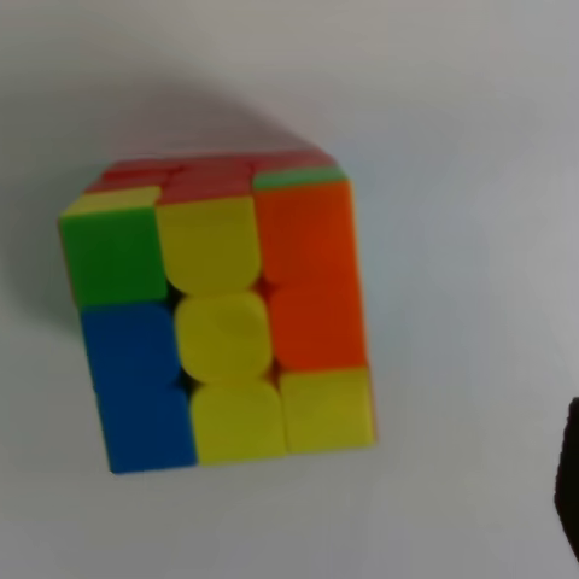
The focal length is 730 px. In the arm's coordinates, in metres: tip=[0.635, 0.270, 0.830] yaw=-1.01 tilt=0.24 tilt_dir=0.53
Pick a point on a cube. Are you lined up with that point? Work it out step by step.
Cube: at (222, 327)
Spot straight below the gripper: (254, 408)
Error right in the image ~ -0.005 m
Error up in the image ~ 0.018 m
Image right, in the arm's axes = (cos(yaw), sin(yaw)) = (cos(-1.01), sin(-1.01)) = (0.532, -0.847)
Image up, in the arm's axes = (-sin(yaw), cos(yaw)) = (0.847, 0.532)
Move = error right * image right + error up * image up = -0.005 * (0.532, -0.847) + 0.018 * (0.847, 0.532) = (0.013, 0.014) m
Goal = tip + move = (0.635, 0.270) + (0.013, 0.014) = (0.648, 0.284) m
Length of the move = sqrt(0.013**2 + 0.014**2) = 0.019 m
Lined up (within 0.02 m)? 0.019 < 0.02, so yes
